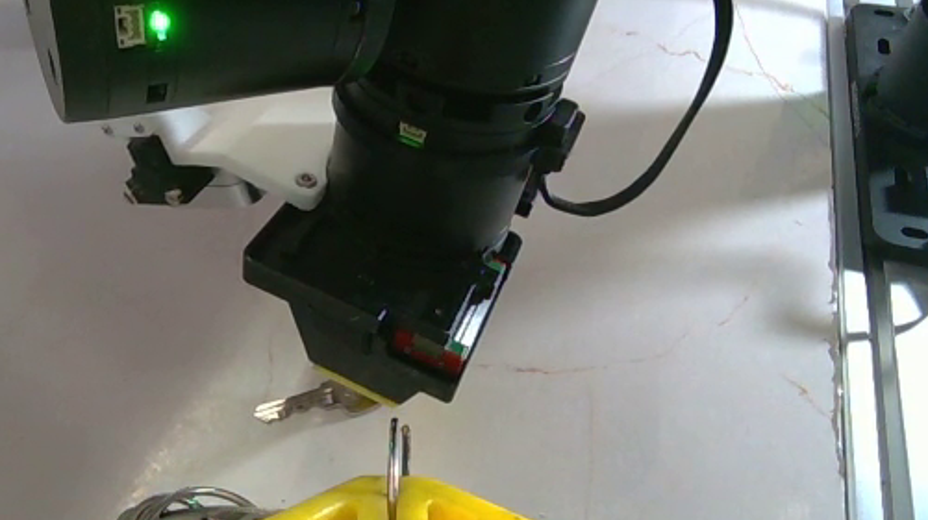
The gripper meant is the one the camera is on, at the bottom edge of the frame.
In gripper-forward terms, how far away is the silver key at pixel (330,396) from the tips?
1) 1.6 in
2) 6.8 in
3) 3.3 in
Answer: 2)
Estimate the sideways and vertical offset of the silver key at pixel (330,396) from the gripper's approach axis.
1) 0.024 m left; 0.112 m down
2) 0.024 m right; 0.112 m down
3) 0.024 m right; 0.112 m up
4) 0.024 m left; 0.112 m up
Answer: 1)
